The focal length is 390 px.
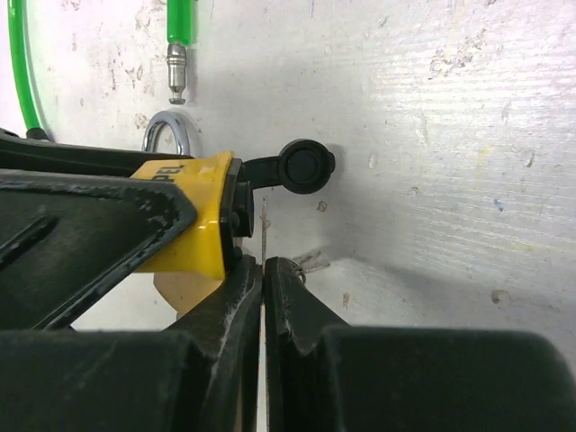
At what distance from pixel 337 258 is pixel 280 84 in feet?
0.280

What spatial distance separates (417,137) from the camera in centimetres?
14.5

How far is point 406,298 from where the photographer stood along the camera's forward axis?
0.157 metres

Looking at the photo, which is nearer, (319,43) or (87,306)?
(87,306)

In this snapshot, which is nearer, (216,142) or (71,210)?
(71,210)

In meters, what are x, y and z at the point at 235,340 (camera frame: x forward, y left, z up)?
(0.072, 0.010, -0.023)

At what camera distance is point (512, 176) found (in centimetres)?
12.7

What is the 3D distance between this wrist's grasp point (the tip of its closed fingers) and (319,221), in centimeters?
4.2

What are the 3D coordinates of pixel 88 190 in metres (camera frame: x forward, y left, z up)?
(0.096, 0.050, 0.007)

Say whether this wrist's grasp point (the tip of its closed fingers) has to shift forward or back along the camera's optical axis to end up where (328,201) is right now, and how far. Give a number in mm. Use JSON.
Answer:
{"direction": "forward", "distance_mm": 26}

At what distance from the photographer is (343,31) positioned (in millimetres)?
159

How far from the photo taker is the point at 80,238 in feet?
0.323

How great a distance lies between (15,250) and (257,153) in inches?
4.87

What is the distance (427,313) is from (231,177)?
9.1 centimetres

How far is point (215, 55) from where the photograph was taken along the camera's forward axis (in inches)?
8.23

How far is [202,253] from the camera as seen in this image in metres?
0.115

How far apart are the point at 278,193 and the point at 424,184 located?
0.073 m

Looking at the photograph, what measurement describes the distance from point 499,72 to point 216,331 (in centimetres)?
11.7

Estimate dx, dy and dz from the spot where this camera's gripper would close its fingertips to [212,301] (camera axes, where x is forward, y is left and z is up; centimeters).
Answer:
(-5.3, 0.9, -0.3)

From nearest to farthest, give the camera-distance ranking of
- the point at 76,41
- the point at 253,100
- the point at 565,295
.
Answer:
1. the point at 565,295
2. the point at 253,100
3. the point at 76,41

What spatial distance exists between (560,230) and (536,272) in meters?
0.015

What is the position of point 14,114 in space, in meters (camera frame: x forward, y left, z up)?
(0.451, 0.329, 0.122)

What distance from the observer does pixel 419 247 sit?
0.151 meters

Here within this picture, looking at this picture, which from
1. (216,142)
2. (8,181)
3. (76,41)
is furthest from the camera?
(76,41)

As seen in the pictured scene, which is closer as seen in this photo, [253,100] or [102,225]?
[102,225]

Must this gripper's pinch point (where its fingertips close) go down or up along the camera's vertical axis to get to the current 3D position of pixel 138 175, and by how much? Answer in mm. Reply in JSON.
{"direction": "up", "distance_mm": 32}

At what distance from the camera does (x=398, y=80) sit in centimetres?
14.7
